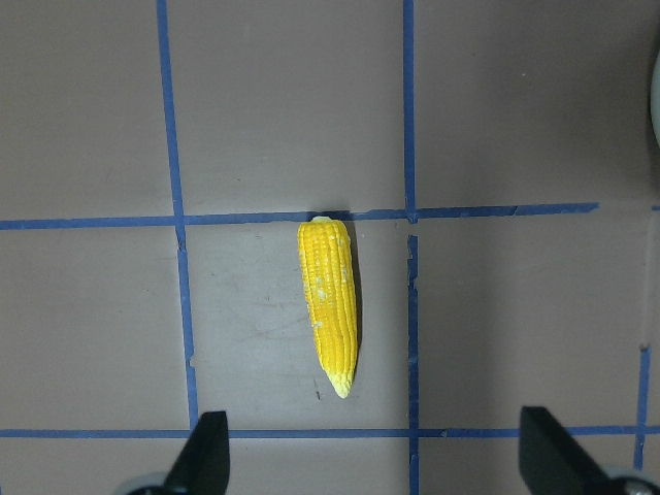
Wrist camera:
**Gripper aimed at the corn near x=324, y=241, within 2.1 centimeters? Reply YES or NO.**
NO.

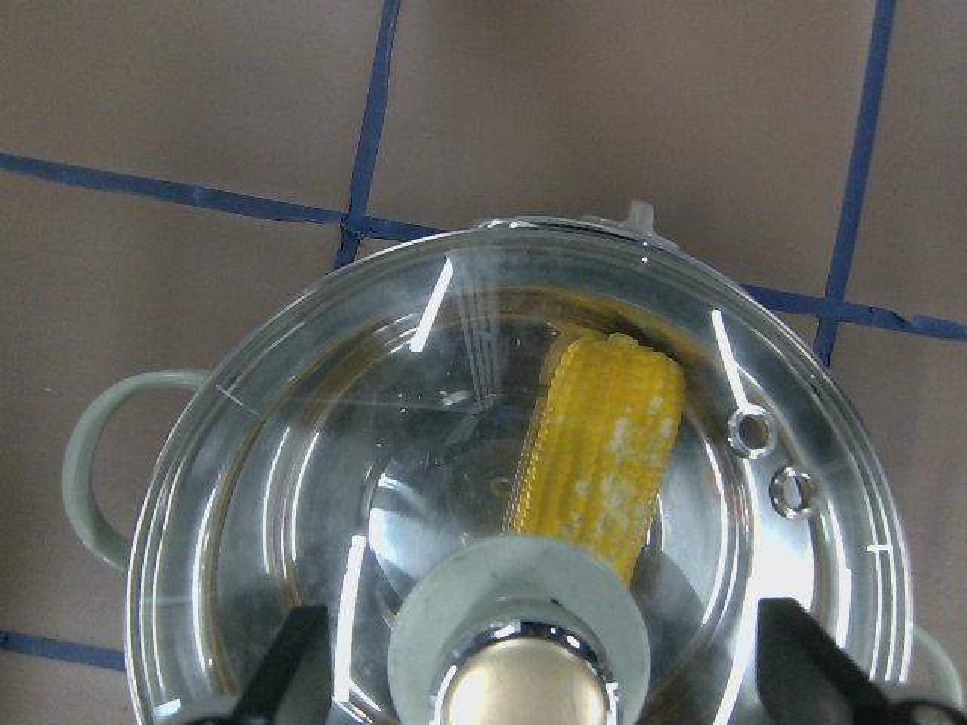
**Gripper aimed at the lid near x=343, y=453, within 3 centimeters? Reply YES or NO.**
NO.

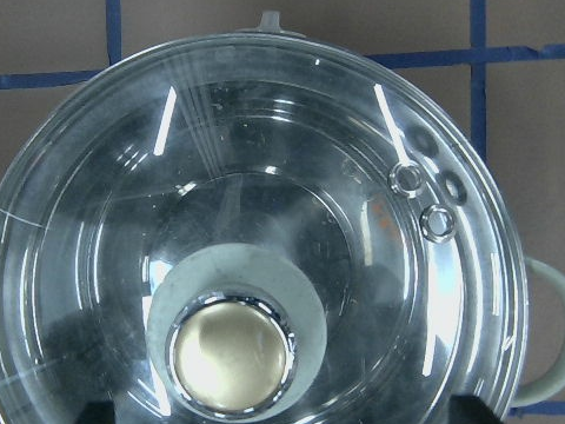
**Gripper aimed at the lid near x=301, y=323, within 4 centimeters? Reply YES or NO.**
YES.

